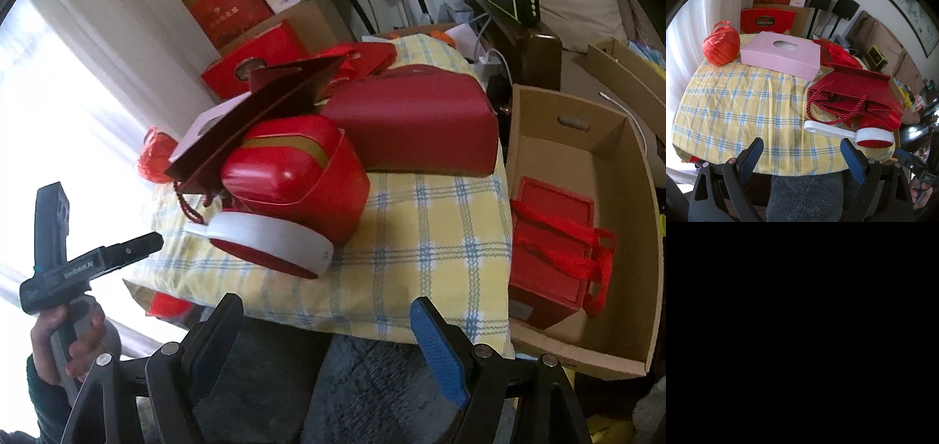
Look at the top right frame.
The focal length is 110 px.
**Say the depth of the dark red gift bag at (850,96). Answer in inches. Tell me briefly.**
I'd estimate 5.4 inches.

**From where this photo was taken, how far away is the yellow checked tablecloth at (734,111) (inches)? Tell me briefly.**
5.8 inches from the camera.

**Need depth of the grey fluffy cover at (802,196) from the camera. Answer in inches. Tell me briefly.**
The grey fluffy cover at (802,196) sits about 5.6 inches away.

